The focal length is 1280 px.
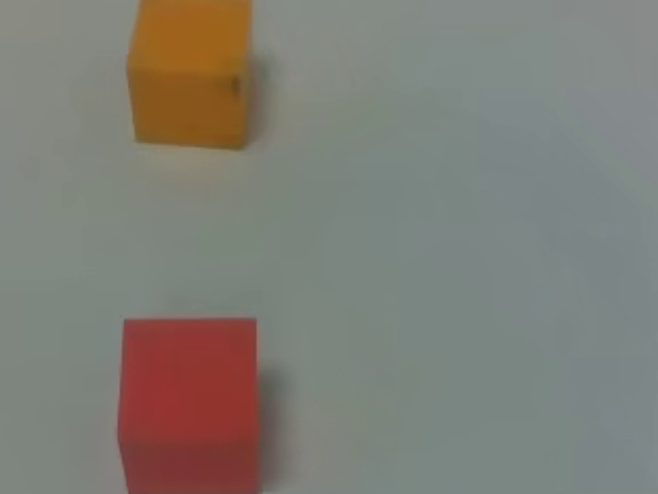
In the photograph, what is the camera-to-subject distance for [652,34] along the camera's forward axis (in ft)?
1.739

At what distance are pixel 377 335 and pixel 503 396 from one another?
4.6cm

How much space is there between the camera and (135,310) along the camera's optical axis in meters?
0.431

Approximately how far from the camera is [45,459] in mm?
393

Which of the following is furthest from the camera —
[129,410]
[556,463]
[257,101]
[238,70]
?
[257,101]

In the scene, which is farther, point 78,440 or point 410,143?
point 410,143

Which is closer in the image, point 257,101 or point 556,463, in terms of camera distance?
point 556,463

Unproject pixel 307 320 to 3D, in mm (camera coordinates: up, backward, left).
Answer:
(-25, -432, 7)

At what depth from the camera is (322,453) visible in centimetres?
40.0

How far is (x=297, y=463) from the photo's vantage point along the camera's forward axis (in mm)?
397

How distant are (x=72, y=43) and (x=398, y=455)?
0.726ft

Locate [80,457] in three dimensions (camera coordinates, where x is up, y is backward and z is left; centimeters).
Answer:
(-6.6, -39.4, 7.7)

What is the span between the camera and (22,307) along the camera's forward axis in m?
0.429

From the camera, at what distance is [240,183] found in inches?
18.49

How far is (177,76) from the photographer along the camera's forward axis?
0.450 metres

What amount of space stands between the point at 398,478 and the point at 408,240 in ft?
0.315

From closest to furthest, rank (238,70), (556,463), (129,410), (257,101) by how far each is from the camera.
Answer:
1. (129,410)
2. (556,463)
3. (238,70)
4. (257,101)

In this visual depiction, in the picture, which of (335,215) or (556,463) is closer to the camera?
(556,463)

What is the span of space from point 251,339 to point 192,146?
0.399 ft

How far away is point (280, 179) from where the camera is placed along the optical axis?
47.2 centimetres

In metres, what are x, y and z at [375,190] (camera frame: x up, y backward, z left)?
(0.021, -0.471, -0.017)

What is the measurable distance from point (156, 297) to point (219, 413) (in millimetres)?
83

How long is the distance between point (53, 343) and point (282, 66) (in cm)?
15.4
